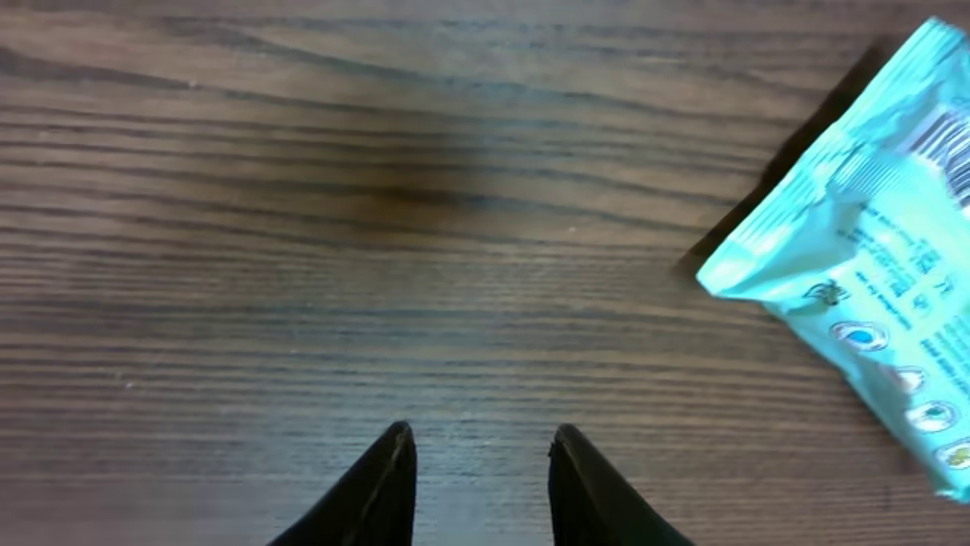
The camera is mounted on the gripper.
Q1. what in-plane offset gets the end effector aligned with the thin teal packet located at (846,252) in the wrist cam view
A: right 10.0 cm, then down 2.0 cm
B: left 10.0 cm, then up 2.0 cm
C: right 10.0 cm, then up 2.0 cm
D: left 10.0 cm, then down 2.0 cm
A1. C

Q2. how far do the fingers have to go forward to get to the thin teal packet located at (846,252)
A: 7.6 cm
B: 5.3 cm
A2. B

